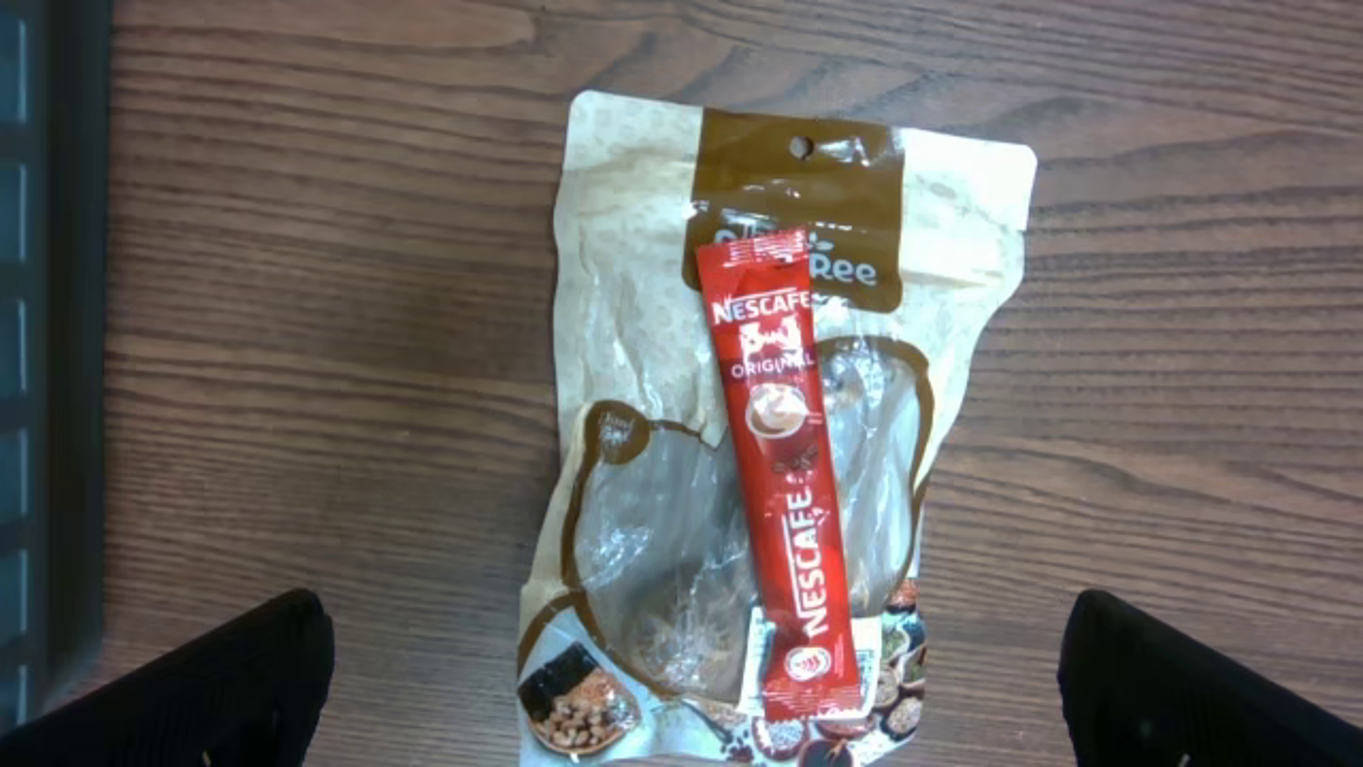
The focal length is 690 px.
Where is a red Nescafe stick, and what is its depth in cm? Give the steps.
Location: (754, 269)
Endpoints: (750, 239), (821, 715)
Apparent size = sqrt((821 - 750)^2 + (715 - 239)^2) = 481 px
True size ≈ 15.7 cm
Depth = focal length * true size / apparent size = 690 * 15.7 / 481 = 22.5 cm
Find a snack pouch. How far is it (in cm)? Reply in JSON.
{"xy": [688, 177], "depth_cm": 21.9}
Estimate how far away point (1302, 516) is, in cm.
26.1
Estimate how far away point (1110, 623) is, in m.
0.080
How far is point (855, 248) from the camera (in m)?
0.219
